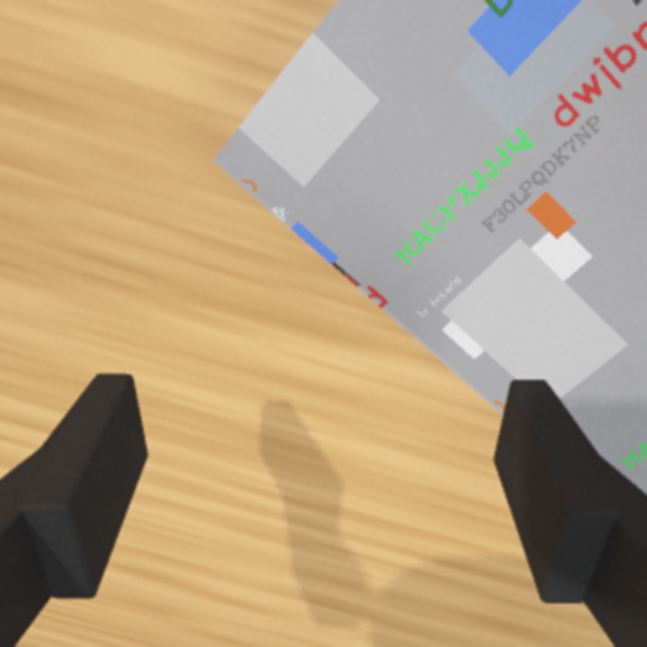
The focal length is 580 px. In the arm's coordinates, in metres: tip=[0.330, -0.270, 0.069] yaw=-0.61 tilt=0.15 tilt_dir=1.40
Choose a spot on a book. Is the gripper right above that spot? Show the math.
Book: pixel (640, 247)
Spot straight below the gripper: (335, 320)
Gap right in the picture ≈ 0.066 m
Gap up in the picture ≈ 0.028 m
Picture right, in the arm's axes = (cos(yaw), sin(yaw)) = (cos(-0.61), sin(-0.61)) = (0.820, -0.573)
Picture up, in the arm's axes = (-sin(yaw), cos(yaw)) = (0.573, 0.820)
Move = gap right × picture right + gap up × picture up = 0.066 × (0.820, -0.573) + 0.028 × (0.573, 0.820) = (0.070, -0.015) m
New position = tip + move = (0.330, -0.270) + (0.070, -0.015) = (0.400, -0.285) m
Length of the move = √(0.070² + (-0.015)²) = 0.072 m
Lined up (within 0.02 m)? 0.072 ≥ 0.02, so no
